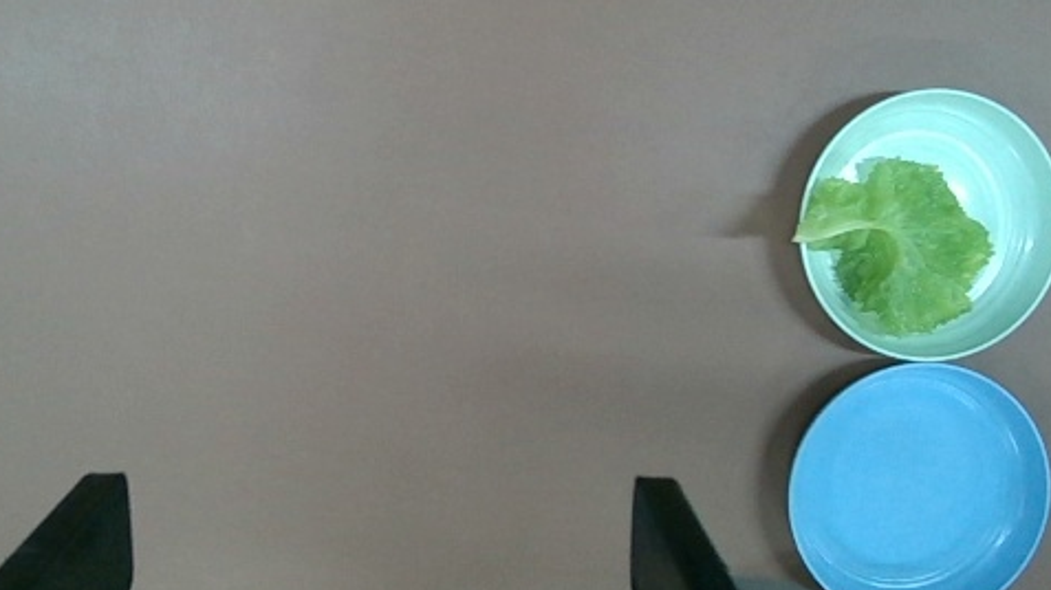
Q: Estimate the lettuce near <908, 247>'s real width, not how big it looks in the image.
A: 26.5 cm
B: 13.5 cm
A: B
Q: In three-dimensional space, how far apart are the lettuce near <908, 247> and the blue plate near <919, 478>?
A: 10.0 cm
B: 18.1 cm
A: B
